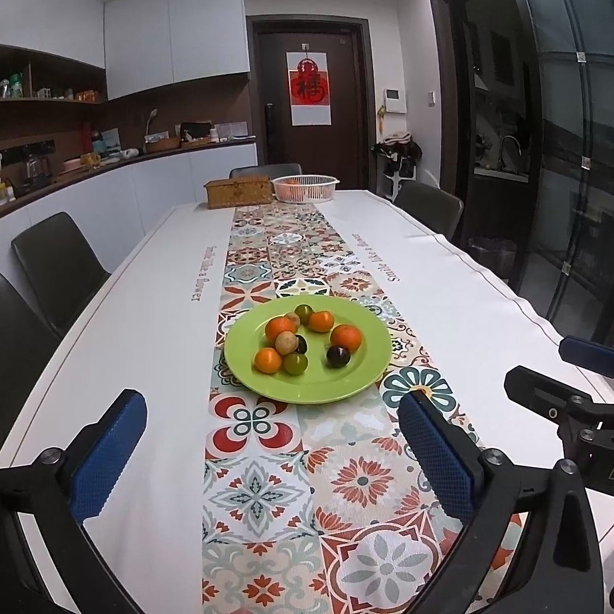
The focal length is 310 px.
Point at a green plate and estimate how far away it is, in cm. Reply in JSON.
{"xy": [321, 383], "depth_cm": 34.2}
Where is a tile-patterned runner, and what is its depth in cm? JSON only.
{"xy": [324, 514], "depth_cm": 21.8}
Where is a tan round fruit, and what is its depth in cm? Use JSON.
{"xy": [285, 343], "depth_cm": 35.8}
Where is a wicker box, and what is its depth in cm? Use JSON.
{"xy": [255, 190], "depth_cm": 111.7}
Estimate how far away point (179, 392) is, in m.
0.358
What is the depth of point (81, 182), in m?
1.218
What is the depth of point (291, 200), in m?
1.111
